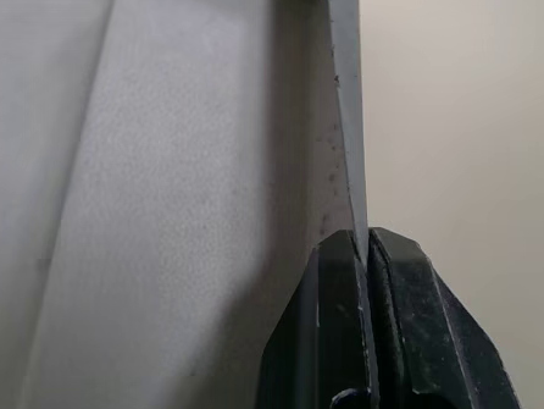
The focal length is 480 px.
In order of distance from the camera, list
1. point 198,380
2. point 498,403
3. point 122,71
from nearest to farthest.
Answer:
point 498,403 < point 198,380 < point 122,71

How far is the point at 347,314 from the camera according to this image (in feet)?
0.213

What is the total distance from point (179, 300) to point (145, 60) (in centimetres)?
6.2

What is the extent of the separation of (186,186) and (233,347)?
0.122ft

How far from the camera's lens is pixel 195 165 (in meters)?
0.112

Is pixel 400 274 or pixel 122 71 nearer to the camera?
pixel 400 274

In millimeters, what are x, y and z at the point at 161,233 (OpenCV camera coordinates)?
(-22, 6, 102)

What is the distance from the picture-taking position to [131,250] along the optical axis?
99 mm

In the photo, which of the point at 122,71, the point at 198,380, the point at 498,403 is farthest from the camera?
the point at 122,71

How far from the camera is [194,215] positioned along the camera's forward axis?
0.105 m

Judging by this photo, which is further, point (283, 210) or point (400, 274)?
point (283, 210)

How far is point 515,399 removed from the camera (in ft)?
0.183

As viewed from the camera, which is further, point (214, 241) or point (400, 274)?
point (214, 241)

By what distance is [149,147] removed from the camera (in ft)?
0.364

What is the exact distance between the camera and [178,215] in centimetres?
10.5

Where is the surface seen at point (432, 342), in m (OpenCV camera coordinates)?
(0.021, 0.018, 0.061)

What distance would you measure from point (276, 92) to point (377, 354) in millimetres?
82

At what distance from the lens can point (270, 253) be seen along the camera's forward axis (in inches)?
4.05

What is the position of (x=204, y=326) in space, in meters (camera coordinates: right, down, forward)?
(-0.013, 0.023, 0.093)

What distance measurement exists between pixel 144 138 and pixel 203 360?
0.051 m

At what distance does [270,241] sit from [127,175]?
3.3 cm

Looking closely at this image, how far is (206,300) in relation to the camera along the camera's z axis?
0.096 metres
